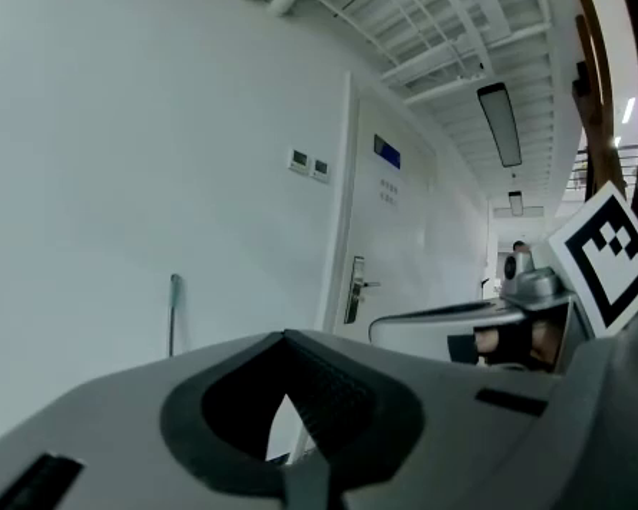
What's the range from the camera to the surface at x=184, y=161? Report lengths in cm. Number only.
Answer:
54.6
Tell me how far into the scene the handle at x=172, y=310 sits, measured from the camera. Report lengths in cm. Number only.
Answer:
56.7
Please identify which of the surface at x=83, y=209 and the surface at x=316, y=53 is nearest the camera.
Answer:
surface at x=83, y=209
